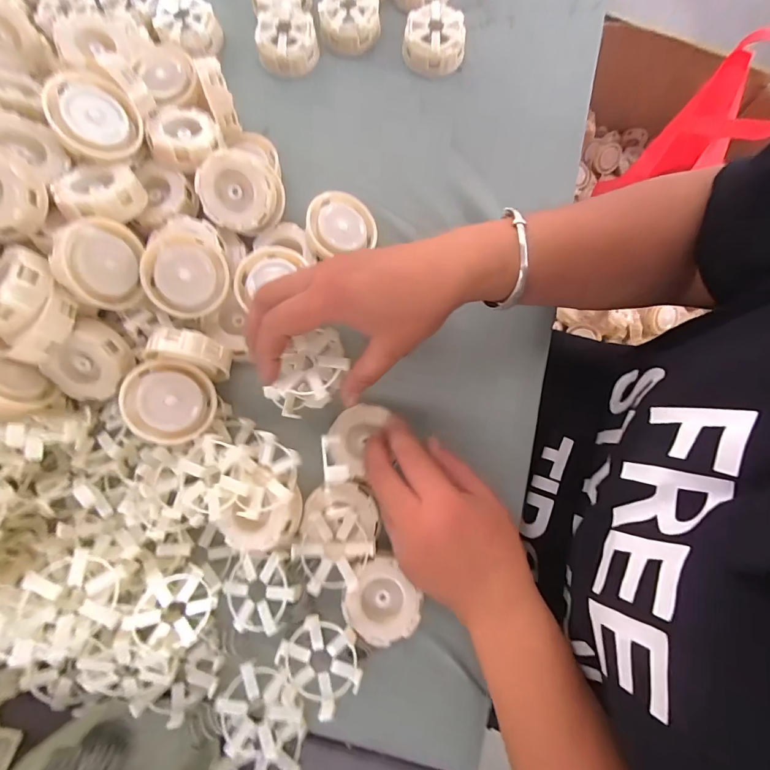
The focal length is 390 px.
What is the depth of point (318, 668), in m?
0.268
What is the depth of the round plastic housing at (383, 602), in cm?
29.6
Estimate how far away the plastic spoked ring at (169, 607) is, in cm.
27.7
